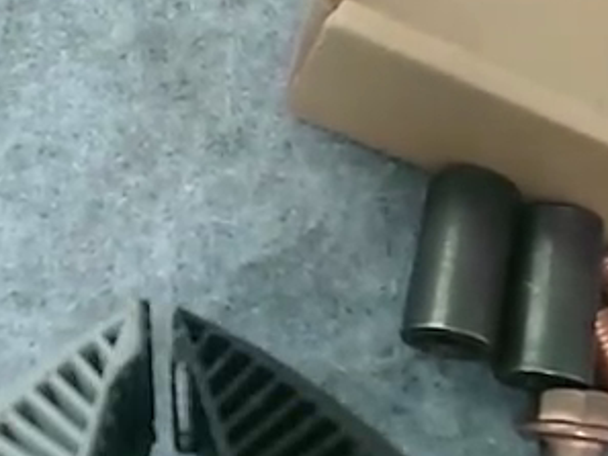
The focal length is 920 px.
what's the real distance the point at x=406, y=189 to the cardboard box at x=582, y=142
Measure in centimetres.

approximately 4.2 cm

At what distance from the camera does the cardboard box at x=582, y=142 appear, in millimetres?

approximately 162 mm

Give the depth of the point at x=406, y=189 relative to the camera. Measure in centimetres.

approximately 19.4 cm

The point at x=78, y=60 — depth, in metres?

approximately 0.188 m

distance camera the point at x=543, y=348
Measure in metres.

approximately 0.174 m

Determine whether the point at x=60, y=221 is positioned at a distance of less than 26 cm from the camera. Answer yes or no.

yes

